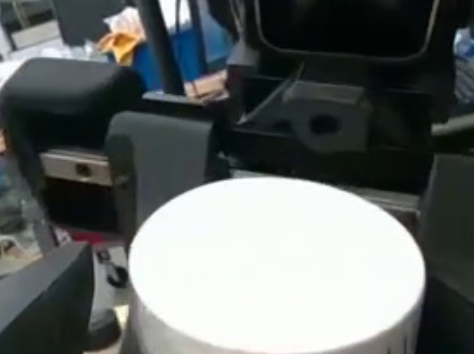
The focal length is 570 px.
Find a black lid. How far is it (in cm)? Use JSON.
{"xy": [105, 328], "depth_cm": 55.6}
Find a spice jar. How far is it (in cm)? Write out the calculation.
Position in the image: (278, 264)
Edges: (140, 327), (414, 336)
Span in the image = √((414 - 140)² + (336 - 327)²) = 274 px
True span ≈ 3.7 cm
Distance from the camera = focal length · true span / span in the image = 570 · 3.7 / 274 = 7.7 cm
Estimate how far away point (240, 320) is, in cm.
7.2
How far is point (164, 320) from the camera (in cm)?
7.2
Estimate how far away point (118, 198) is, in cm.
14.8
